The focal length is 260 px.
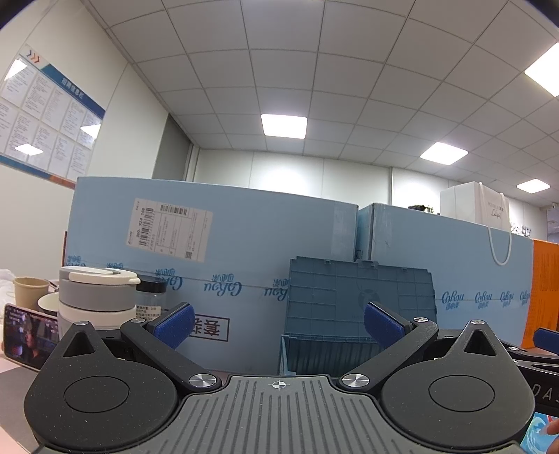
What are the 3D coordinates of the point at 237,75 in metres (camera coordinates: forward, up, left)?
(2.206, 1.657, 0.429)

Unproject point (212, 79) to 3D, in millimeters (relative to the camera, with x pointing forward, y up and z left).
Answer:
(2267, 1684, 696)

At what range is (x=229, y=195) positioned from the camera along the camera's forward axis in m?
0.37

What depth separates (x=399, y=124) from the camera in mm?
2705

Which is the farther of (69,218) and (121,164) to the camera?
(121,164)

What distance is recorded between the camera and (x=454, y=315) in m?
0.36

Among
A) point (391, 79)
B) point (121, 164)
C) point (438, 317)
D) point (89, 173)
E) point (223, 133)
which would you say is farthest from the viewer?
point (223, 133)

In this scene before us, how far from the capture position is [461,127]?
7.723 ft

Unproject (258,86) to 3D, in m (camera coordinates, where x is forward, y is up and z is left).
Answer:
(2.390, 1.621, 0.224)

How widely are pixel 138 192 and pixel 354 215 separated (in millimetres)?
329

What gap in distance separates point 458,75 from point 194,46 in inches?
93.09

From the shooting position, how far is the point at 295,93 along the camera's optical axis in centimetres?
246.1

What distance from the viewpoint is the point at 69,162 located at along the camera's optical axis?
1500 millimetres

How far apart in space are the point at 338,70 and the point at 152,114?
7.066 ft

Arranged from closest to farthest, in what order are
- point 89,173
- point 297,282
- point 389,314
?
point 389,314
point 297,282
point 89,173

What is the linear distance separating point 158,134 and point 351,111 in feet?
7.78

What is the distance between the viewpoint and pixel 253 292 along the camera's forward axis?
364 millimetres

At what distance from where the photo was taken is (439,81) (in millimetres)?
1750

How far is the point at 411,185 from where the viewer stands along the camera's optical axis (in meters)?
3.94

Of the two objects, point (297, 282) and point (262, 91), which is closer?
point (297, 282)

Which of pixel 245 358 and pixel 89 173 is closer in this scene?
pixel 245 358

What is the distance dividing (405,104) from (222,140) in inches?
107.89

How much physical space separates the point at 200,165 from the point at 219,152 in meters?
0.38
